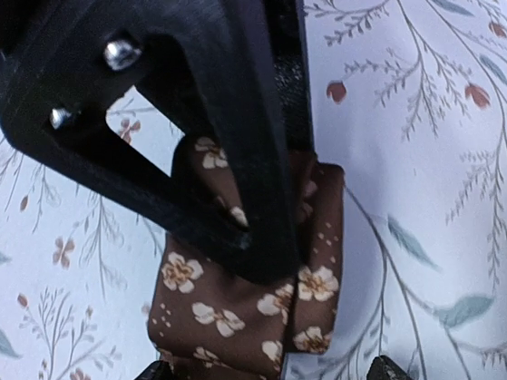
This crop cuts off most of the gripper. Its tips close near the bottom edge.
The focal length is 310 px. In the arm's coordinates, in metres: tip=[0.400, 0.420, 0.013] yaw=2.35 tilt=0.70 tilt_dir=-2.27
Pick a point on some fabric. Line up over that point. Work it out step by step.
Fabric: pixel (225, 330)
Spot straight below the gripper: (270, 373)
Error right in the picture ~ -0.010 m
Error up in the picture ~ 0.017 m
Picture right, in the arm's axes = (cos(yaw), sin(yaw)) = (cos(2.35), sin(2.35)) = (-0.703, 0.711)
Picture up, in the arm's axes = (-sin(yaw), cos(yaw)) = (-0.711, -0.703)
Move = error right * picture right + error up * picture up = -0.010 * (-0.703, 0.711) + 0.017 * (-0.711, -0.703) = (-0.005, -0.019) m
Target = tip + move = (0.400, 0.420) + (-0.005, -0.019) = (0.395, 0.401) m
Distance to move = sqrt((-0.005)**2 + (-0.019)**2) = 0.01965 m
Lined up before the move (within 0.02 m)? 0.01965 < 0.02, so yes
